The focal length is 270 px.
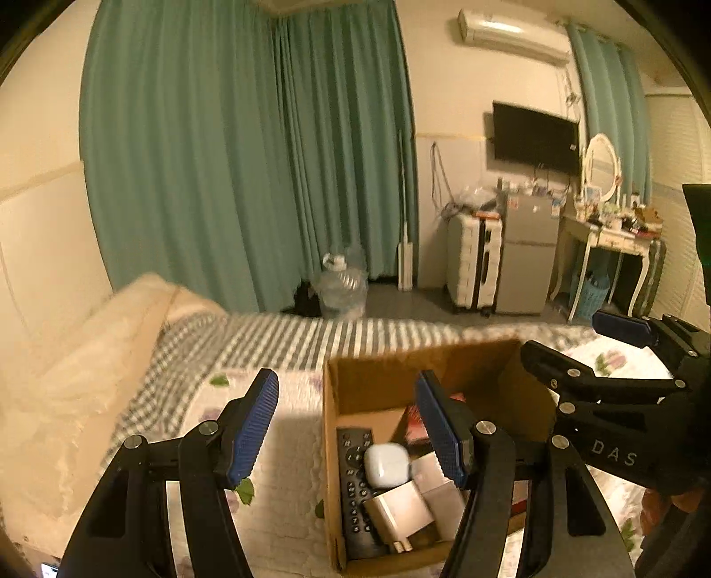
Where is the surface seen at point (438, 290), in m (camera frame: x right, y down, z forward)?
(0.730, -0.105, 2.059)

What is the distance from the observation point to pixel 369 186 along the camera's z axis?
1.868 m

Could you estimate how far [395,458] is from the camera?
0.783ft

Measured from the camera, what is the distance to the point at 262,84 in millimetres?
1333

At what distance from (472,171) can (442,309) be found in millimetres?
1003

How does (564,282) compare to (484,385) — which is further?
(564,282)

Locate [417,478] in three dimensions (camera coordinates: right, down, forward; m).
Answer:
(0.068, 0.165, 0.215)

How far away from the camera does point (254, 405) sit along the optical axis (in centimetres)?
9.0

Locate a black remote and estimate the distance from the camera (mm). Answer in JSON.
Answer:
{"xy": [353, 479], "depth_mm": 229}

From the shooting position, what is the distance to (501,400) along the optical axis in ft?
0.926

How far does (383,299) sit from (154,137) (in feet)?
5.776

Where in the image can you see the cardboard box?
[331, 449]

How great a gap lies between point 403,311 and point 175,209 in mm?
1505

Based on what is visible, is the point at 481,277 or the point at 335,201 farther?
the point at 335,201

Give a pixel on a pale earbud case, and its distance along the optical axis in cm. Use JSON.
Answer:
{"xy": [385, 460], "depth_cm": 23.5}

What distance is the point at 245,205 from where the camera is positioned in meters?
1.358

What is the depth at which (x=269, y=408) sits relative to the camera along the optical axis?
104mm

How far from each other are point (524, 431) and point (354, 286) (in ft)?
4.328

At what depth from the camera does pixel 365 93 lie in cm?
155.2

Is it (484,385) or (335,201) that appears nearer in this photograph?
(484,385)
